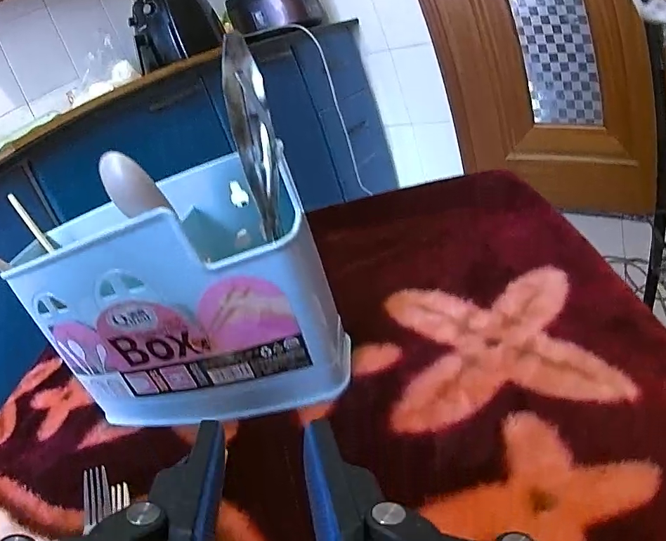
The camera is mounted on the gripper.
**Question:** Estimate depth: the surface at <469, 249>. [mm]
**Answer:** 347 millimeters

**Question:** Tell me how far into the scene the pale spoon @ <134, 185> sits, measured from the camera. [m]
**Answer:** 0.180 meters

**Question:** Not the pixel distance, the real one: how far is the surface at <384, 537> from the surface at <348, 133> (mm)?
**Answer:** 1444 millimeters

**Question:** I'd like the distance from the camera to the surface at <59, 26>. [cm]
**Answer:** 100.7 centimeters

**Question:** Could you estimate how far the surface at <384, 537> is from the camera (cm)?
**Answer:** 7.1 centimeters

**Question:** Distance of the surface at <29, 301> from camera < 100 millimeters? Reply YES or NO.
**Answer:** NO

